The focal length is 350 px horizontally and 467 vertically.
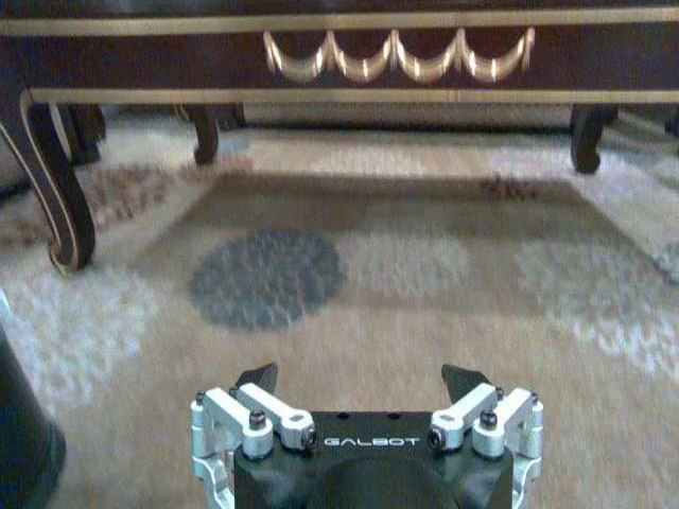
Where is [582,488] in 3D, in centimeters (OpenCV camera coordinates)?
(29.8, 21.6, 42.9)

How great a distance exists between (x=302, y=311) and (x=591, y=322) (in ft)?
1.833

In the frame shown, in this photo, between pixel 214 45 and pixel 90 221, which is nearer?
pixel 214 45

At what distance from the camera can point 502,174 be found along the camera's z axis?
1.259m

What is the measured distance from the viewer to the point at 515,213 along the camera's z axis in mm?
1014

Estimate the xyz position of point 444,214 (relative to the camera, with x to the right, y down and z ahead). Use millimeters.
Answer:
(294, -99, 1023)

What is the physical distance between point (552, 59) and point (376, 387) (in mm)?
492

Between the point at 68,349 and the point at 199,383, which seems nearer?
the point at 199,383

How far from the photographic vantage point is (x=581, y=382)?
1.814ft

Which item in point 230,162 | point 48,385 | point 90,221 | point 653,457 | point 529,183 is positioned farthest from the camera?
point 230,162

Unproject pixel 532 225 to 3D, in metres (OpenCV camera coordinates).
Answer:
(0.521, -0.071, 0.958)

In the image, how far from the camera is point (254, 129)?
1799 mm

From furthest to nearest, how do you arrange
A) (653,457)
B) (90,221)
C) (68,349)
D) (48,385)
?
(90,221), (68,349), (48,385), (653,457)

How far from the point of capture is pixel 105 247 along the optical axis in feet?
2.997

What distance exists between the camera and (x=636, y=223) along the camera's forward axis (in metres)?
0.951

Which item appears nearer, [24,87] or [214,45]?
[214,45]

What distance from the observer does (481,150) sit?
1.487 m

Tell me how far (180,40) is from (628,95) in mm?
768

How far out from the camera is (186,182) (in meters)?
1.252

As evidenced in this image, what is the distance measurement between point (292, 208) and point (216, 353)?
0.531 m

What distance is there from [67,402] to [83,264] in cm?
37.6

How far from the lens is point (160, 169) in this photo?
1373 millimetres

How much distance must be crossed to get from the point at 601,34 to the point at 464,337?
0.426m
